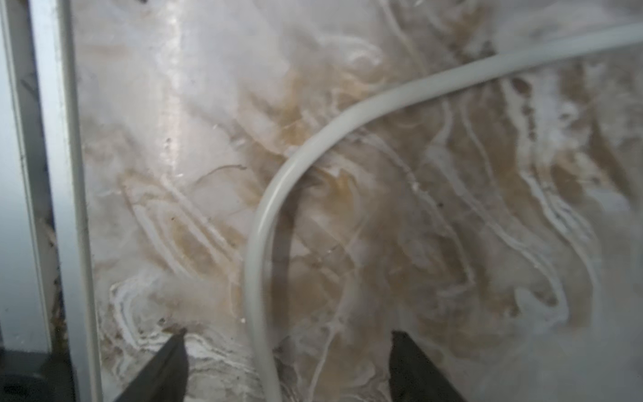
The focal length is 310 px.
The z-distance from the camera to the spot at (495, 169) is 0.13 meters.
The vector from the spot at (251, 42) to the spot at (71, 163) has a length of 0.08 meters.
The spot at (251, 42) has a depth from the camera of 0.10 meters.
Of the two, the spot at (230, 24) and the spot at (343, 223), the one nearest the camera is the spot at (230, 24).
Seen from the camera, the spot at (252, 22) lies at a depth of 0.10 meters.
The estimated depth of the spot at (187, 302) from the camera is 0.13 meters.
